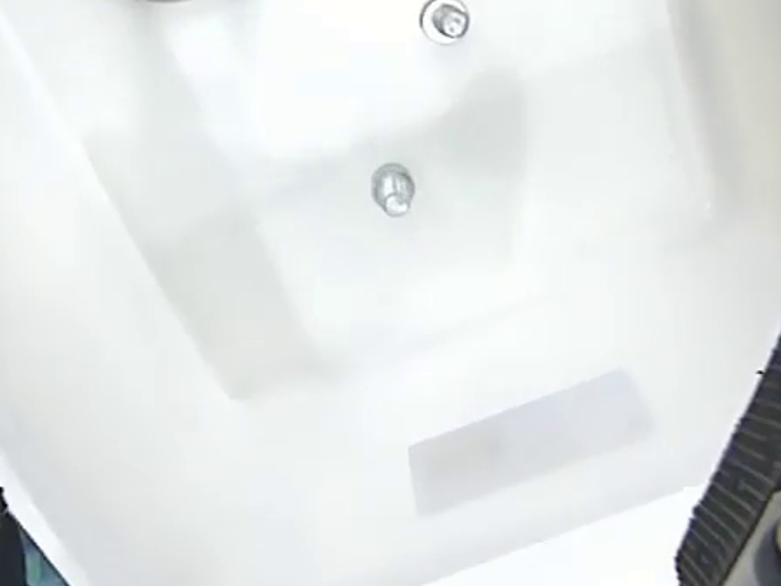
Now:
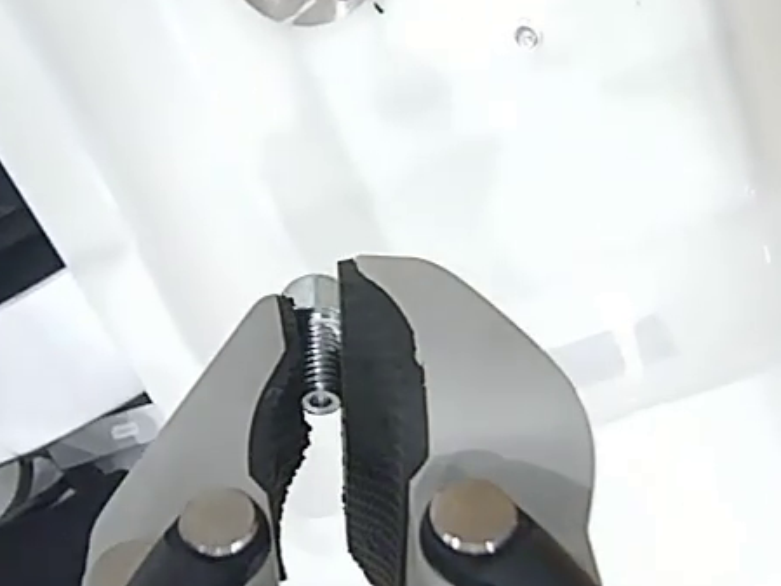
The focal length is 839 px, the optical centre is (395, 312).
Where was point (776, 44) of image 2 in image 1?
[748, 31]
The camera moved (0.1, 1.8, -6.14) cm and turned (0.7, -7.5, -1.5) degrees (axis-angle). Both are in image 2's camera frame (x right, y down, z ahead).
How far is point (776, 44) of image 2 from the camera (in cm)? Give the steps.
In image 1: (748, 31)
Lens distortion: too large to triangulate
Depth by eye ≈ 27.9 cm
